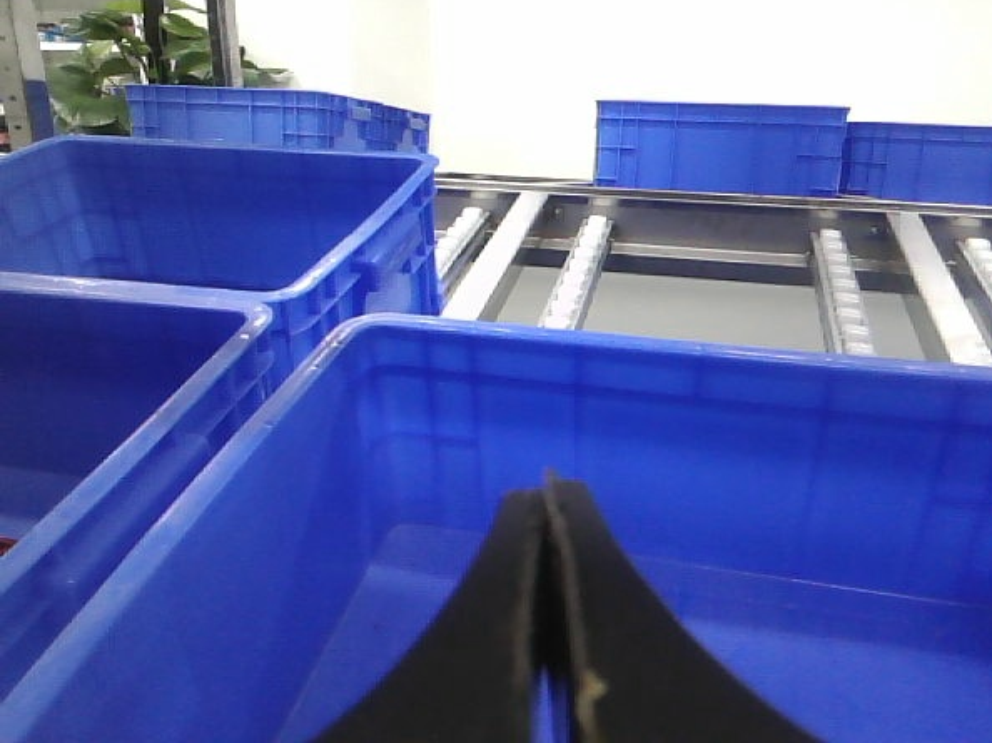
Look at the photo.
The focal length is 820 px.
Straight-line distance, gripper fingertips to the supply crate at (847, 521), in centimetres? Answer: 42.4 centimetres.
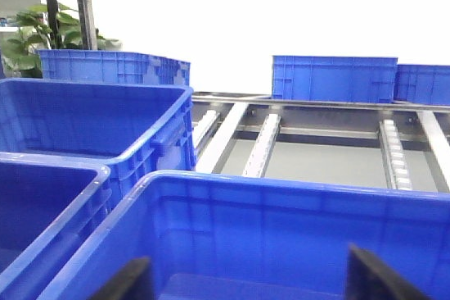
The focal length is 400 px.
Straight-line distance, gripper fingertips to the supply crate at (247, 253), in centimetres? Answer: 40.8 centimetres.
